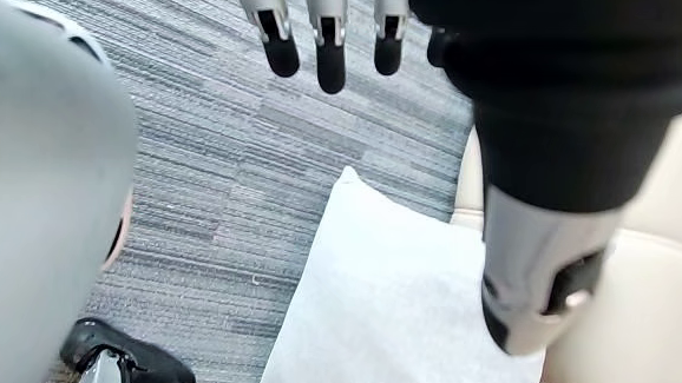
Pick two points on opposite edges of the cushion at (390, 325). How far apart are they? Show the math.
Actual size ≈ 33.0 cm
Endpoints: (296, 290), (538, 380)
Size in pixels = sqrt((538 - 296)^2 + (380 - 290)^2) = 258 px
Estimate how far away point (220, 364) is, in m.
0.544
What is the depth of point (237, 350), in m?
0.557
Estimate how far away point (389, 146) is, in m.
0.701
